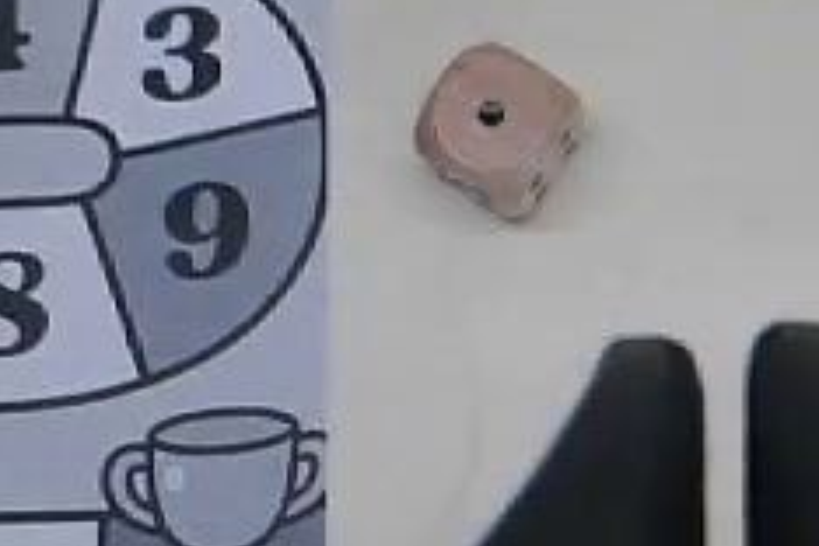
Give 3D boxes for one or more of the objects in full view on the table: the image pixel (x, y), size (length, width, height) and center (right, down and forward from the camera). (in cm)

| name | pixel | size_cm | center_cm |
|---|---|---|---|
| small brown cube | [495, 124] | [3.1, 3.0, 3.0] | [2.1, -3.0, 38.5] |

